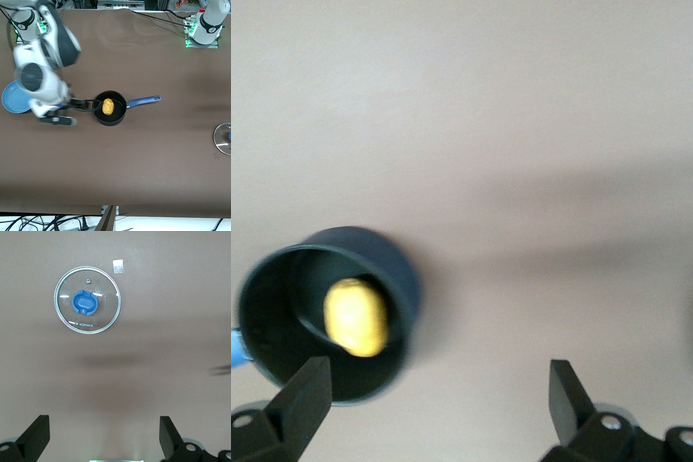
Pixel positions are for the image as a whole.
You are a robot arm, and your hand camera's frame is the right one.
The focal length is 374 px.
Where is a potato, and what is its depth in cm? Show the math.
Position in the image: (356, 317)
Edges: (356, 278), (356, 356)
Size in pixels = 356 - 278 = 78 px
Real size ≈ 8.4 cm
Distance = focal length · real size / size in pixels = 374 · 8.4 / 78 = 40.3 cm
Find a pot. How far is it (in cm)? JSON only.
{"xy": [273, 319], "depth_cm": 39.5}
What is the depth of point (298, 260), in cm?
41.0
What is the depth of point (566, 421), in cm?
12.3
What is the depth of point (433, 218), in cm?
39.9
